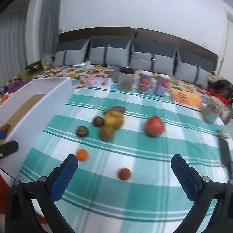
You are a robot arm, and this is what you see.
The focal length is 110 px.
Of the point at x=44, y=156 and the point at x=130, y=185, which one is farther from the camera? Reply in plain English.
In terms of distance to the camera, between the point at x=130, y=185 and the point at x=44, y=156 the larger belongs to the point at x=44, y=156.

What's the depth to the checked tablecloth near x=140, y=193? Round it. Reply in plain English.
The estimated depth of the checked tablecloth near x=140, y=193 from the camera is 21 cm.

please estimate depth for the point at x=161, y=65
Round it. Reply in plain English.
From the lens, the point at x=161, y=65 is about 117 cm away.

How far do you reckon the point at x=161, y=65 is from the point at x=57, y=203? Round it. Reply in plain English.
The direct distance between the point at x=161, y=65 and the point at x=57, y=203 works out to 147 cm.

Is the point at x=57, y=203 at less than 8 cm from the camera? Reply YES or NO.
NO

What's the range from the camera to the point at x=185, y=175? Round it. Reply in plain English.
Judging by eye, the point at x=185, y=175 is 7 cm from the camera.

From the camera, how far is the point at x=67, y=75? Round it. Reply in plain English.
In camera coordinates, the point at x=67, y=75 has a depth of 103 cm.

